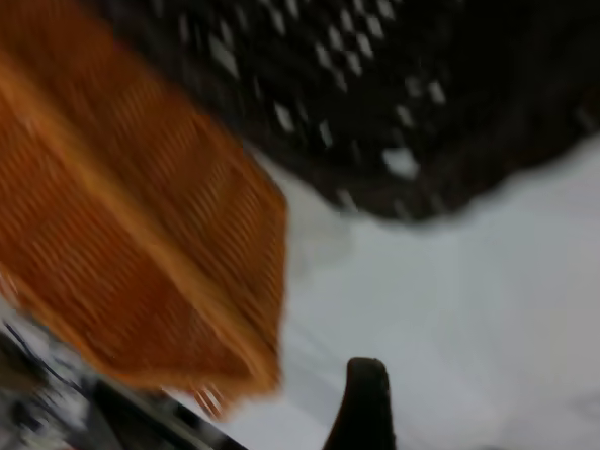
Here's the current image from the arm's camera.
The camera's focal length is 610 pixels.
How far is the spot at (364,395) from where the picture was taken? about 4.3 in
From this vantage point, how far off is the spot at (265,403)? about 24.5 in
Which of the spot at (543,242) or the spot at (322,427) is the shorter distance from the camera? the spot at (322,427)
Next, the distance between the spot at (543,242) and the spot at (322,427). about 8.3 in
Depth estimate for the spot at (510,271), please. about 11.9 in
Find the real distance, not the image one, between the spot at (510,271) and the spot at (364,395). about 8.4 in
